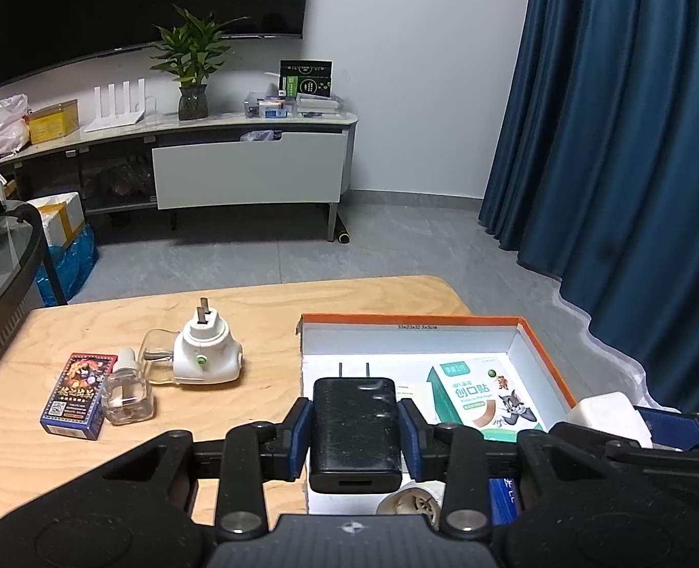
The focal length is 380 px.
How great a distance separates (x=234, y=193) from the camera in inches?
46.15

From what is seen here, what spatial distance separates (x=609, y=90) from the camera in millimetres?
970

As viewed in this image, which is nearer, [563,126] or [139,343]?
[139,343]

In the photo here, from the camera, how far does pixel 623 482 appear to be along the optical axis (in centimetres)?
5.7

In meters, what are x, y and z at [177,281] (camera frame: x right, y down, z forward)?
(-0.543, -0.017, 1.128)

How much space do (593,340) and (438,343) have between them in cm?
101.3

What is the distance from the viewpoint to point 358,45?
52.41 inches

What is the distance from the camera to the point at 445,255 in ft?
4.76

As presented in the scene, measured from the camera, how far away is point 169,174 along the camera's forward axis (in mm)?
1073

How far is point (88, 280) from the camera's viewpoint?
42.52 inches

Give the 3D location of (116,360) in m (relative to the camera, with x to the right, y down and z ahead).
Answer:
(-0.224, 0.068, 0.313)

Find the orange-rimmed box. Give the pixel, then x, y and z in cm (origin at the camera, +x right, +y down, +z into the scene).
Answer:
[539,352], at (18.7, 6.5, 34.2)

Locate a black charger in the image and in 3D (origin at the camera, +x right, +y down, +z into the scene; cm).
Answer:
(356, 432), at (0.2, 5.4, 13.3)

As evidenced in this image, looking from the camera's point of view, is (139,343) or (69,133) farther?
(69,133)

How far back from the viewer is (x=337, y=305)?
0.45 metres

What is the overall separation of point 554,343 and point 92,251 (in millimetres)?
1570

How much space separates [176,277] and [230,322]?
2.821ft

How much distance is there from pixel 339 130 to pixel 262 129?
0.25 metres

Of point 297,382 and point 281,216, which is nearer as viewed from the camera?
point 297,382
